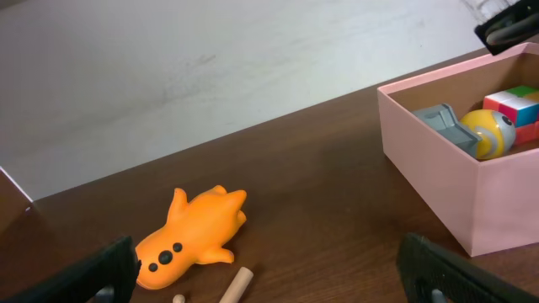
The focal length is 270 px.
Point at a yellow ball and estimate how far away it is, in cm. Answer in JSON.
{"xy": [487, 122], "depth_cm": 30.4}
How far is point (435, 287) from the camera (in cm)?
7.6
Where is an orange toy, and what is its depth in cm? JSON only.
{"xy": [205, 221], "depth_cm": 31.0}
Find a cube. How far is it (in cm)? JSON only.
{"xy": [519, 108], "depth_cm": 31.1}
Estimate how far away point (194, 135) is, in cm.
63.1
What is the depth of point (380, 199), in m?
0.331
